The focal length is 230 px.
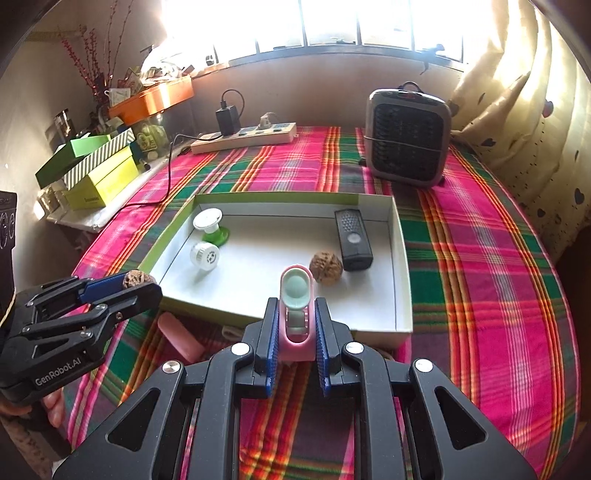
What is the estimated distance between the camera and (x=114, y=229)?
31.7 centimetres

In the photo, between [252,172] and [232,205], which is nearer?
[232,205]

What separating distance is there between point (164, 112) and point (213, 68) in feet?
0.67

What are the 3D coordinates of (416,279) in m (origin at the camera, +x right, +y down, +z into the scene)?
(0.113, 0.029, 0.187)

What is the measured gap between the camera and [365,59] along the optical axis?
39.2 cm

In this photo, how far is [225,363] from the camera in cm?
6.9

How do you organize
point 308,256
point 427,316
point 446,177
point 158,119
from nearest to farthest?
point 427,316 → point 308,256 → point 446,177 → point 158,119

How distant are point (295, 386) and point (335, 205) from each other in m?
0.18

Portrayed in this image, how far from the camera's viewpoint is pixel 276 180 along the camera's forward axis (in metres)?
0.33

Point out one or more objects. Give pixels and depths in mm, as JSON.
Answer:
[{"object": "pink clip-like gadget", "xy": [296, 295], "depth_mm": 110}, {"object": "power strip", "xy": [244, 139], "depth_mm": 447}, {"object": "small heater", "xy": [406, 137], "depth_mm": 239}, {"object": "small white jar", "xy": [205, 257], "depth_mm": 209}, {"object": "green-and-white spool", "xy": [211, 225], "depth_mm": 223}]

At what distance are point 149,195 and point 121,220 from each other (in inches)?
2.97

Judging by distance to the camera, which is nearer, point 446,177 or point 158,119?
point 446,177

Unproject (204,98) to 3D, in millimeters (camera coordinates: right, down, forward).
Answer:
(-278, -468, 561)

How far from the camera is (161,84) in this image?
404 millimetres

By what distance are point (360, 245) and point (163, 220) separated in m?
0.28

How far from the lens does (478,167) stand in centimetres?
33.0

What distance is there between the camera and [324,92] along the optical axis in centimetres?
48.9

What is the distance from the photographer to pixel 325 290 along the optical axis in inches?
7.55
